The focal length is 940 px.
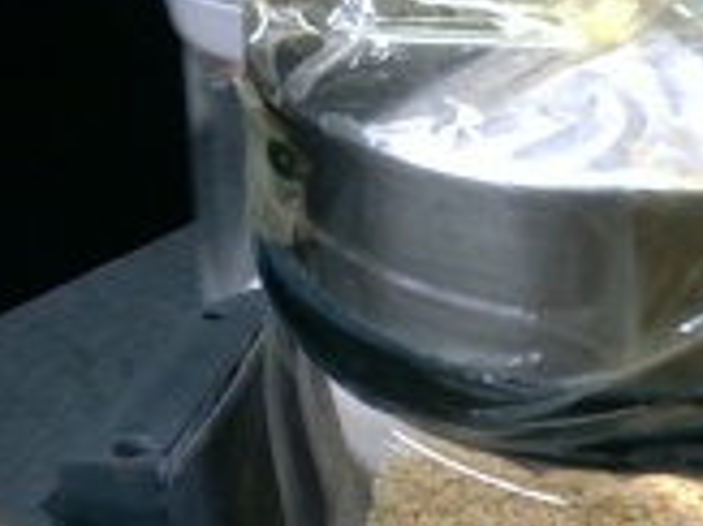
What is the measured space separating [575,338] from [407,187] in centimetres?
1.1

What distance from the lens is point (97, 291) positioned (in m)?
0.280

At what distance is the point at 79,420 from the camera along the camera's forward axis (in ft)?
0.769

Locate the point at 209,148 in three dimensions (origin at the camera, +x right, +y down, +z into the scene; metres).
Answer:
(-0.023, -0.019, 0.165)

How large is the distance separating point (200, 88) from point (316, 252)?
0.116m

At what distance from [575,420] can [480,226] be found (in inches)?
0.45

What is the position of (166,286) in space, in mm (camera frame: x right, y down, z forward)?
(-52, 7, 280)

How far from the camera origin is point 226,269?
0.175 m

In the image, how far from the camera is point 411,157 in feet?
0.139

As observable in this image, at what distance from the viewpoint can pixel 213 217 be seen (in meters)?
0.172

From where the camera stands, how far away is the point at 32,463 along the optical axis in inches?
8.82

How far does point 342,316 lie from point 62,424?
0.654 ft

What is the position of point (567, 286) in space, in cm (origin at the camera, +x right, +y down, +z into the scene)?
(1.0, 0.1, 4.2)

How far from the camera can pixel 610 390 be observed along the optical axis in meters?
0.044

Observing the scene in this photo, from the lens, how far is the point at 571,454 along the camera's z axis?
4.7 cm

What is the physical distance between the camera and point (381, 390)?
1.99 inches
